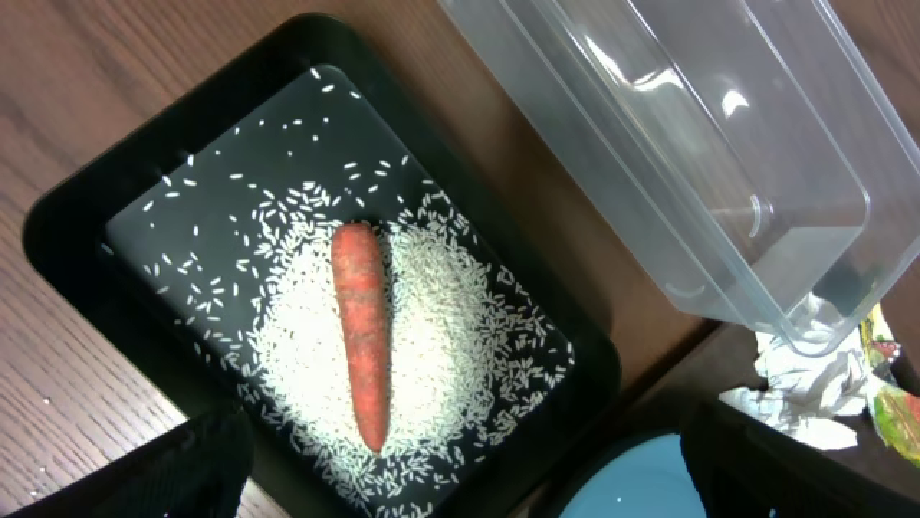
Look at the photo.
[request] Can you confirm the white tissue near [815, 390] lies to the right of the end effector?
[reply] Yes.
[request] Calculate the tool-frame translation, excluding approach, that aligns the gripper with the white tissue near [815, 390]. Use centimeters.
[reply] 25.6 cm right, 16.1 cm down.
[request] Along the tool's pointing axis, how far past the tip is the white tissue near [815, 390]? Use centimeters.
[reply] 18.9 cm.
